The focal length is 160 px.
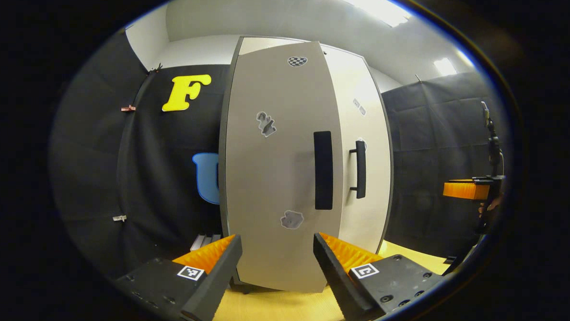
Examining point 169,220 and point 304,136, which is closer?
point 304,136

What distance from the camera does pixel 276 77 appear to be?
0.324m

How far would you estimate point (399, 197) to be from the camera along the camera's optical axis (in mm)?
941

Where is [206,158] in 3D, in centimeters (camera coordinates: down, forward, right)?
(-1.8, 77.3, -43.2)

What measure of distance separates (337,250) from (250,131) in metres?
0.302

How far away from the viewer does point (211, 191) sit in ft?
2.522

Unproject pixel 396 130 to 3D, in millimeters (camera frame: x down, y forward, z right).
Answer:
(-290, 1021, 944)

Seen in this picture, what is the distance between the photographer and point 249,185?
32.4 cm

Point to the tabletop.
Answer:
(281, 311)

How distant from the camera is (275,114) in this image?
0.318m

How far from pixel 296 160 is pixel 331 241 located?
0.200 meters

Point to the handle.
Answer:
(323, 169)

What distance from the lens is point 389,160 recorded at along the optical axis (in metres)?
0.414

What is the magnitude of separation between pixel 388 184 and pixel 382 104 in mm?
311

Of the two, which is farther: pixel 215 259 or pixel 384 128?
pixel 384 128

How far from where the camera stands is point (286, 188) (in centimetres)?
30.4

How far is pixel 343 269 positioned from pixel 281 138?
0.914ft

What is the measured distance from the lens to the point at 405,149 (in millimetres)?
942

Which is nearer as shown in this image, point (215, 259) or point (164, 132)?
point (215, 259)
